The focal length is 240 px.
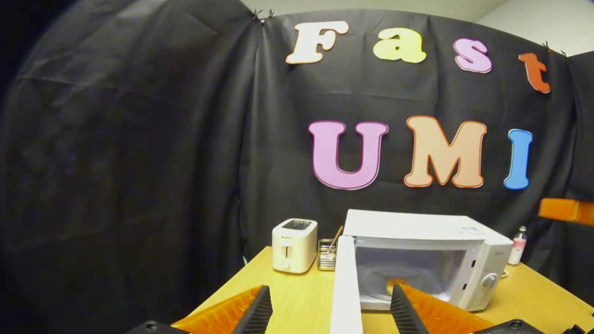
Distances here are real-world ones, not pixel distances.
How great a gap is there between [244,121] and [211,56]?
1.204 ft

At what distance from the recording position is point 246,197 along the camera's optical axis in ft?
3.18

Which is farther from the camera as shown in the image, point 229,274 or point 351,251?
point 229,274

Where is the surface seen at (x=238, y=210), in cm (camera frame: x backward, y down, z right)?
(-97.4, 20.9, -25.9)

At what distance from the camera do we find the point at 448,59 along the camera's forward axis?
785mm

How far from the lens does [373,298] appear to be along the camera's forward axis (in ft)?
1.50

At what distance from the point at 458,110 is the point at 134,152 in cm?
114.9

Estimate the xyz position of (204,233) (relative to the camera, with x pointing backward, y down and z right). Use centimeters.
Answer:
(-78.9, 26.8, -35.4)

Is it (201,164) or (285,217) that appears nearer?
(201,164)

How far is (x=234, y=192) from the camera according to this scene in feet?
3.16

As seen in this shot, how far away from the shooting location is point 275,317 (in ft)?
1.45

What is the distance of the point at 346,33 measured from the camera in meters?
0.95

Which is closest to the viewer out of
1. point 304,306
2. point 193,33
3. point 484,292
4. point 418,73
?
point 484,292

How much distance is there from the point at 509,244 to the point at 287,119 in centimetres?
91.9

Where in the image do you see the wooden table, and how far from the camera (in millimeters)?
(296, 313), 463 millimeters

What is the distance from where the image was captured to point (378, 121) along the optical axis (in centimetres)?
86.0

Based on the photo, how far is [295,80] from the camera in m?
0.98

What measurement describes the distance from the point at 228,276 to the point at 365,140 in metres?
0.86

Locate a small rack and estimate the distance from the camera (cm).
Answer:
(327,255), 73.4 cm

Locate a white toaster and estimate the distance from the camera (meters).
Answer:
(294, 245), 0.667 meters

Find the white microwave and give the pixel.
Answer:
(427, 251)
